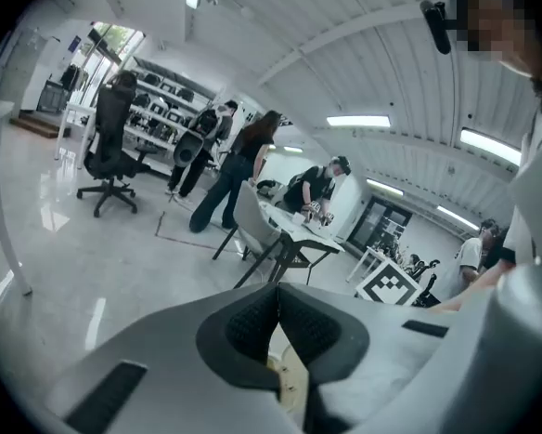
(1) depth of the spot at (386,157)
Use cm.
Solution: Roughly 271.0 cm.
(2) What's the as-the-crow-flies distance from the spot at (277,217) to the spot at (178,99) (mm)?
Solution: Around 2661 mm.
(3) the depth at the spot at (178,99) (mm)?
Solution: 1737 mm, roughly.
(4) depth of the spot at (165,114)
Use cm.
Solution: The spot at (165,114) sits about 181.0 cm away.
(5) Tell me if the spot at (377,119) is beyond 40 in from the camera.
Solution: yes
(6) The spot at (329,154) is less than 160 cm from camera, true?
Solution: no
